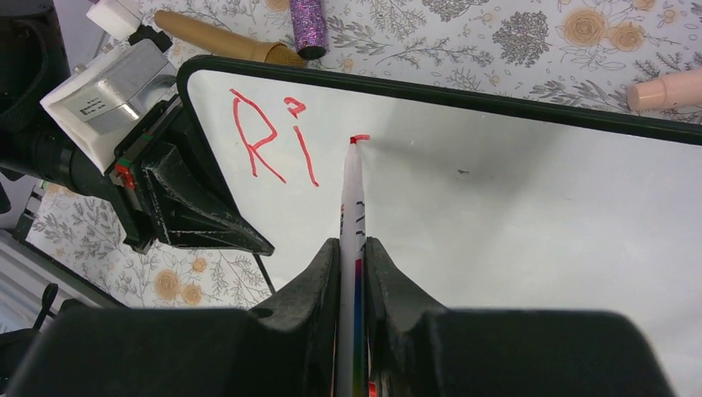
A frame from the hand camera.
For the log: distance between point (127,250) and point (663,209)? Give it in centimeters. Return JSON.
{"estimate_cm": 56.0}
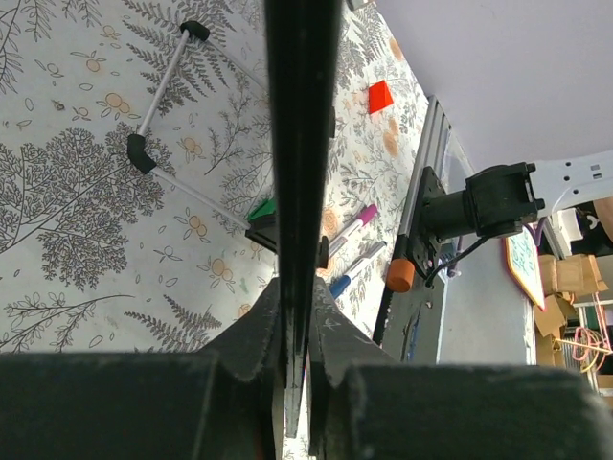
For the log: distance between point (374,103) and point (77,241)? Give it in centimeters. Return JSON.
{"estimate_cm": 44.0}
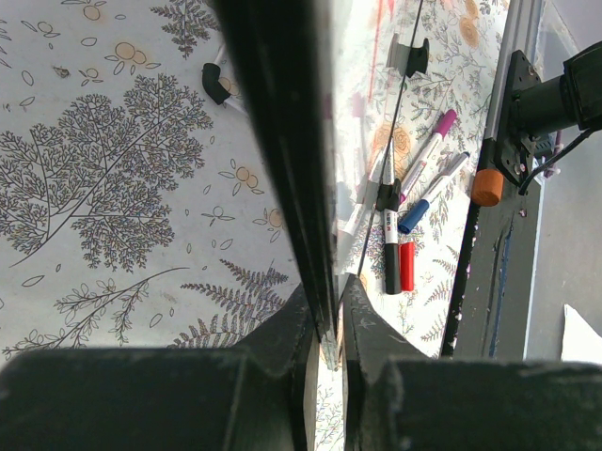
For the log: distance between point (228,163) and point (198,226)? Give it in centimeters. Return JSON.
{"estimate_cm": 4.6}
